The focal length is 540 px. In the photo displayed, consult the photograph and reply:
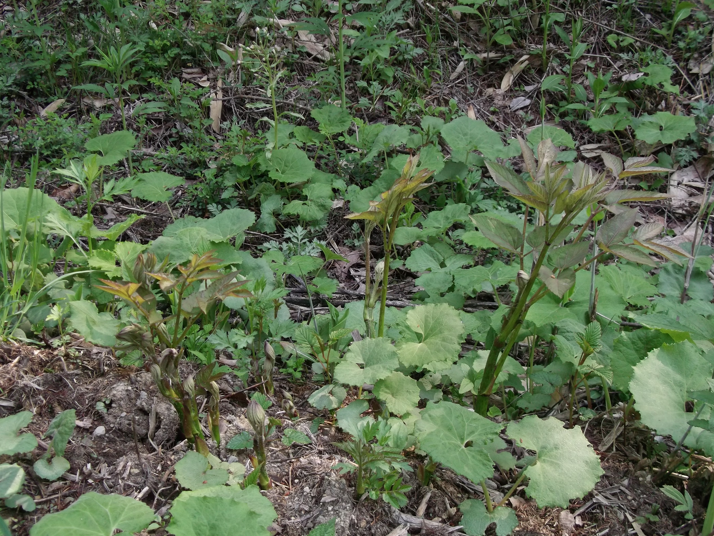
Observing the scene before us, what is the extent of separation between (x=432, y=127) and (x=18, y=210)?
85.8 inches

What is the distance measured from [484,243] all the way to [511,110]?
1855 millimetres

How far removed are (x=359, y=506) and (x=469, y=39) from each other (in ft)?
12.1

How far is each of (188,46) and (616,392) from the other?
3.52 metres

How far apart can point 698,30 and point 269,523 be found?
173 inches

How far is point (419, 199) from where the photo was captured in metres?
3.00

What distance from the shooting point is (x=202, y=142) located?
335 centimetres

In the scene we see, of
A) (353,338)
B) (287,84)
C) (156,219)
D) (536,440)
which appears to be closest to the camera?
(536,440)

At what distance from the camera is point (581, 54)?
3.85 meters

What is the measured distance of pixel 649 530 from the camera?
1.47 meters

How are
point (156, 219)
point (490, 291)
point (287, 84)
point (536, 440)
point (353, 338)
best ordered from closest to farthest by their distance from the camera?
point (536, 440)
point (353, 338)
point (490, 291)
point (156, 219)
point (287, 84)

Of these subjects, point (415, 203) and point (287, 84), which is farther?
point (287, 84)

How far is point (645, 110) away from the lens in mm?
3698

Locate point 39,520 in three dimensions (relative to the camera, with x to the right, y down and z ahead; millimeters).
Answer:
(-773, 613, 1305)

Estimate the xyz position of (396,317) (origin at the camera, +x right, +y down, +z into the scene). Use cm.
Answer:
(15, 18, 201)

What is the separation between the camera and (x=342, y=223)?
120 inches

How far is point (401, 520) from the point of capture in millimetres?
1446

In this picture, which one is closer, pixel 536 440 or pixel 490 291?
pixel 536 440

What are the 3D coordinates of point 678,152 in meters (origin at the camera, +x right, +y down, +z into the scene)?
(2.05, -0.74, 3.43)

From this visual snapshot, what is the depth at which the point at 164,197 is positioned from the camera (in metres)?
2.68

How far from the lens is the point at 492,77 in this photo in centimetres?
398

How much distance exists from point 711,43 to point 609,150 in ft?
4.23

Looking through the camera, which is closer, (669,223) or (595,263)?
(595,263)
